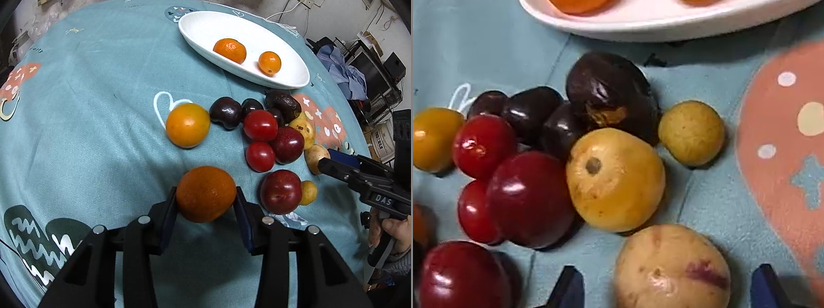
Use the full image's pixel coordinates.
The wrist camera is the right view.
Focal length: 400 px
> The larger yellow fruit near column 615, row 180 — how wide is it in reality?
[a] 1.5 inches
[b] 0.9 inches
[a] 1.5 inches
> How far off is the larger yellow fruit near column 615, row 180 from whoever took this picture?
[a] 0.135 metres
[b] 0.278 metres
[a] 0.135 metres
